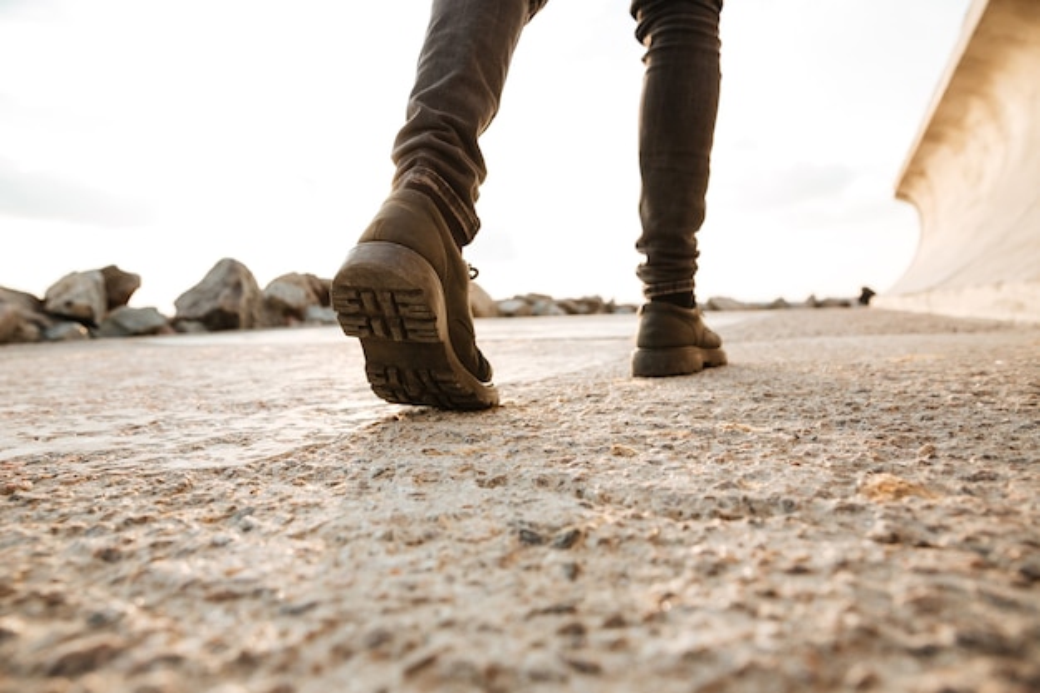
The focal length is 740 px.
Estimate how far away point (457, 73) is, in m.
0.848
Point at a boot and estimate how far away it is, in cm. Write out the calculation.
Location: (412, 309)
Edge pixels: (384, 203), (442, 407)
Apparent span = √((442 - 384)² + (407 - 203)²) = 212 px
Actual span ≈ 22.2 cm
Depth = focal length · actual span / apparent span = 740 · 22.2 / 212 = 77.5 cm
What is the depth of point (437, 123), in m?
0.830
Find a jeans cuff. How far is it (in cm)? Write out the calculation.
Location: (444, 201)
Edge pixels: (409, 168), (475, 235)
Apparent span = √((475 - 409)² + (235 - 168)²) = 94 px
Actual span ≈ 10.6 cm
Depth = focal length · actual span / apparent span = 740 · 10.6 / 94 = 83.4 cm
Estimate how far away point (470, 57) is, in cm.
85.5
